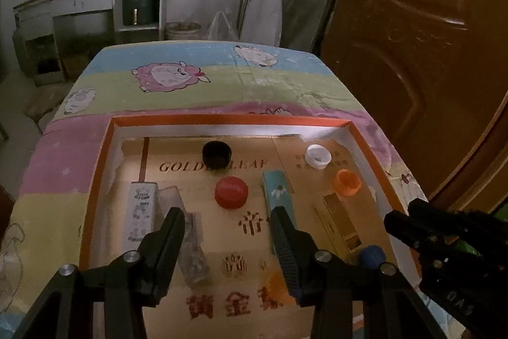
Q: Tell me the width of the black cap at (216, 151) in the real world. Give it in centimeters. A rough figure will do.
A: 3 cm
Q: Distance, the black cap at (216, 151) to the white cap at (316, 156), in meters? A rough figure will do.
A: 0.12 m
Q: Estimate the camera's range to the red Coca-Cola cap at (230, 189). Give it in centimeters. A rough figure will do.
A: 20 cm
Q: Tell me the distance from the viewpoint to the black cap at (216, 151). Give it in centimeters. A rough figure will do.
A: 23 cm
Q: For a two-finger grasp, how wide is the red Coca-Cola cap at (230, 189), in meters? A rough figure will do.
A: 0.03 m
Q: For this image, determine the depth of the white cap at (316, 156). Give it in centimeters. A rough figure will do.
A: 25 cm
